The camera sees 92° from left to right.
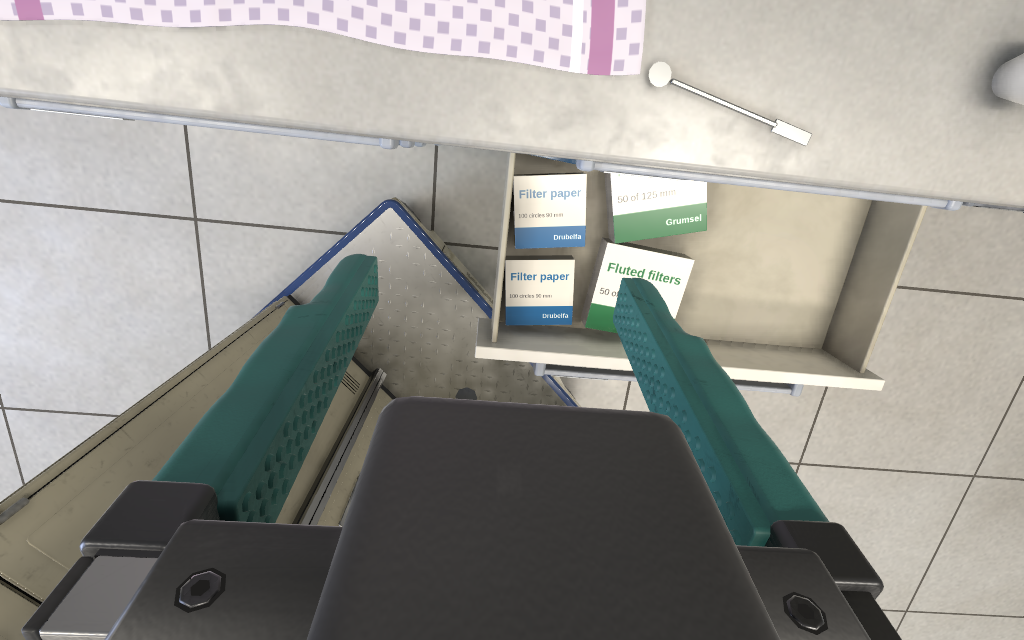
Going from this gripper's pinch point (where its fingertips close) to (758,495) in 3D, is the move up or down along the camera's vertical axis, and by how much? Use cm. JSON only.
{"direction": "down", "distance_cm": 4.1}

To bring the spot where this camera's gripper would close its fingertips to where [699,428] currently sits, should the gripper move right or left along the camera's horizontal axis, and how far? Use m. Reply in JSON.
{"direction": "right", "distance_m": 0.043}

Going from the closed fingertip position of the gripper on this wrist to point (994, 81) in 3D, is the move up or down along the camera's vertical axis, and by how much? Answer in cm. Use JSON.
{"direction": "up", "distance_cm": 16.8}

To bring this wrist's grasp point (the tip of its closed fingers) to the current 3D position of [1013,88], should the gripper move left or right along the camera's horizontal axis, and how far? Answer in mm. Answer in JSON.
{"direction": "right", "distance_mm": 361}

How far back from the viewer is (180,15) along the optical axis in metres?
0.339

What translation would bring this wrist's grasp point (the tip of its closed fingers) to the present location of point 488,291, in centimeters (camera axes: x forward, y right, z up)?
(118.3, -6.0, 6.7)

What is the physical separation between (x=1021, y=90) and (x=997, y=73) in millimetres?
32

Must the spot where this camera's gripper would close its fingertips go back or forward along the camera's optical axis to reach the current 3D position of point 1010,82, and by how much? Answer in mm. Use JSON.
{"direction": "forward", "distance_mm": 185}

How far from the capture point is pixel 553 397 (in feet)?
4.227

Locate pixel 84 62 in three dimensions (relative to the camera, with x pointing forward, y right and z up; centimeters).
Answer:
(34.8, -30.1, 18.2)

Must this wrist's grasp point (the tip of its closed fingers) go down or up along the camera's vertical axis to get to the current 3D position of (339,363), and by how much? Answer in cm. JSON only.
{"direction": "down", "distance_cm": 2.2}

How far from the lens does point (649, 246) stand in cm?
73.7

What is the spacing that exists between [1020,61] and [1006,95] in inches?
0.93

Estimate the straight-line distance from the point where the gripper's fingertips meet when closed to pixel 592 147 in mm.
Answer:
252

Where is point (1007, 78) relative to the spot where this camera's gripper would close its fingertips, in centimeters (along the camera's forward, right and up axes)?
(18.7, 36.1, 16.3)

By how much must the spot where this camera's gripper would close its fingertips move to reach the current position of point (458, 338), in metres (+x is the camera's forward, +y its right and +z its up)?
(1.055, -0.128, -0.056)

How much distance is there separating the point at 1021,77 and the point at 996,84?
0.086 ft

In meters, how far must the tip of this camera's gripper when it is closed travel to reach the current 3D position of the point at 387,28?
0.276

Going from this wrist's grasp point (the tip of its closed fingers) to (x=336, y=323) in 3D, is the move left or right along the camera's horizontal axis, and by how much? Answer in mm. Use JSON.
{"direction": "left", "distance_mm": 39}

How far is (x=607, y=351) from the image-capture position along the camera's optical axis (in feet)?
2.302
